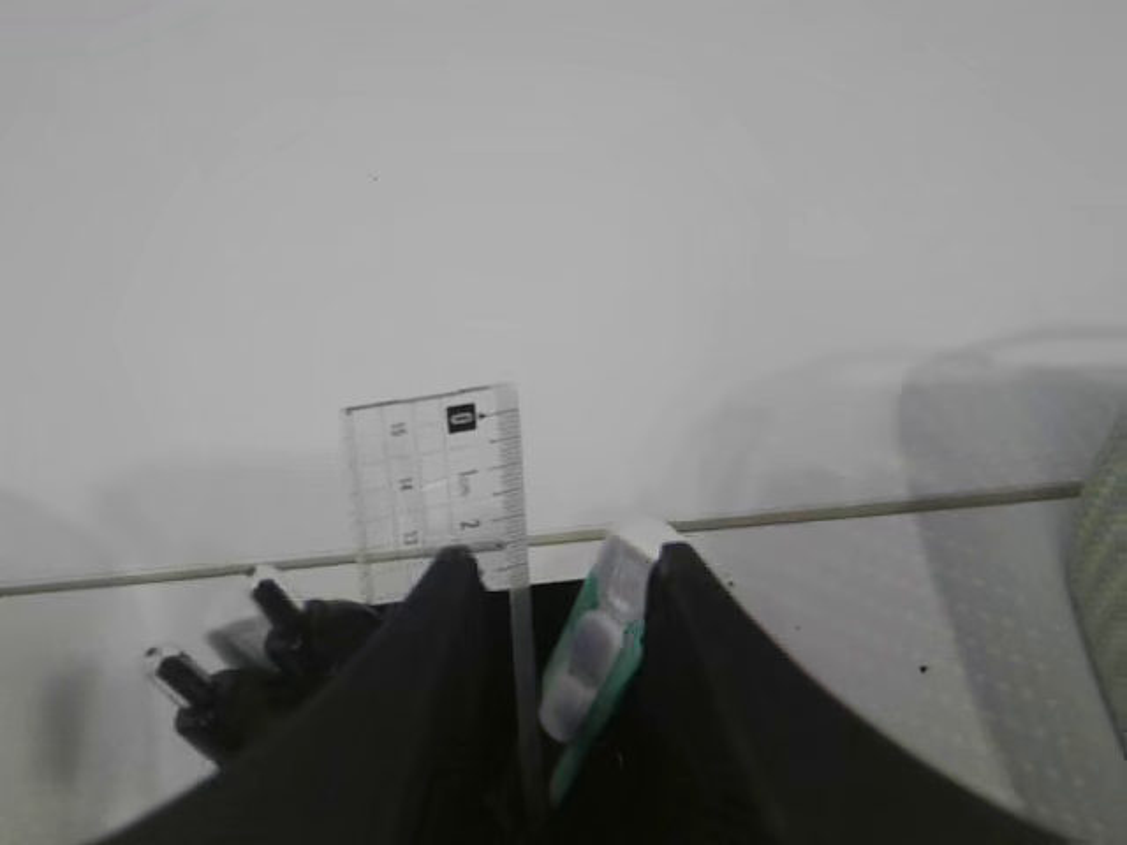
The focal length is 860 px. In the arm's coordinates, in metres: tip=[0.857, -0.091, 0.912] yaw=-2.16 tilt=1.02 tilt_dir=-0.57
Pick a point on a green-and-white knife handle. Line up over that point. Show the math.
Green-and-white knife handle: at (590, 650)
Spot straight below the gripper: (560, 660)
Error right in the image: about 0.006 m
Error up in the image: about 0.000 m
Image right, in the arm's axes = (cos(yaw), sin(yaw)) = (cos(-2.16), sin(-2.16)) = (-0.556, -0.831)
Image up, in the arm's axes = (-sin(yaw), cos(yaw)) = (0.831, -0.556)
Move = error right * image right + error up * image up = 0.006 * (-0.556, -0.831) + 0.000 * (0.831, -0.556) = (-0.003, -0.005) m
New position = tip + move = (0.857, -0.091) + (-0.003, -0.005) = (0.854, -0.096) m
Distance to move = sqrt((-0.003)^2 + (-0.005)^2) = 0.006 m
Already lined up (within 0.02 m)? 0.006 < 0.02, so yes
